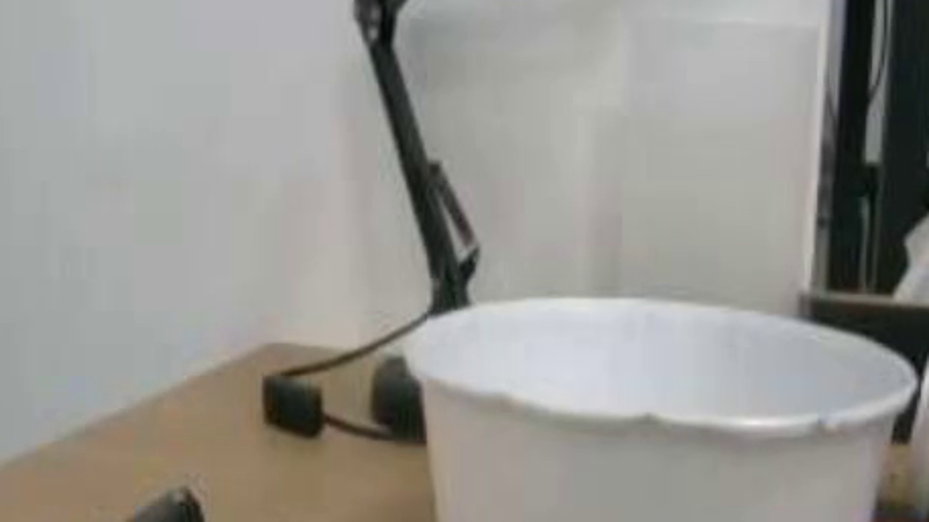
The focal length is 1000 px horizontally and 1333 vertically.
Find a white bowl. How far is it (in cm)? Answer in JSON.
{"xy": [657, 470], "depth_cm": 36.1}
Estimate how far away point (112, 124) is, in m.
0.97
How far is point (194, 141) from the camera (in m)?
0.95
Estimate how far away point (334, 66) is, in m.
0.91
